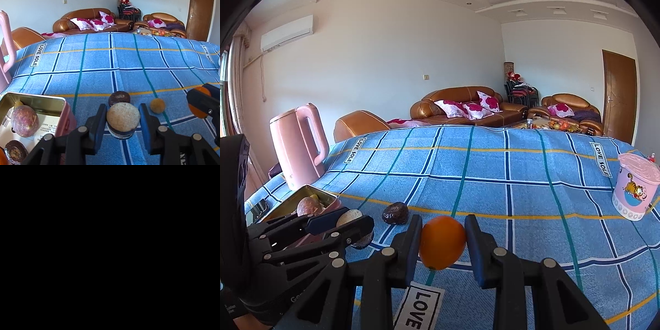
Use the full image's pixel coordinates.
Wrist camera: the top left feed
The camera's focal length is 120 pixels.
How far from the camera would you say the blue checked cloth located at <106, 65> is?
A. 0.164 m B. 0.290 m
B
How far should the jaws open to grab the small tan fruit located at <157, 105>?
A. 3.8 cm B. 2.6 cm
B
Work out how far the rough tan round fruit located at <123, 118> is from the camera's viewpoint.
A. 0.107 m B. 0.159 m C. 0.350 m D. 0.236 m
A
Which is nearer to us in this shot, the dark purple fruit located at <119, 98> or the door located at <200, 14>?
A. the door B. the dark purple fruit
B
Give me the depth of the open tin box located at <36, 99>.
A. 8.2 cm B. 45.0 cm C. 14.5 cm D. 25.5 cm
C
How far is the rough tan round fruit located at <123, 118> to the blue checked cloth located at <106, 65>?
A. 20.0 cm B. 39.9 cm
A
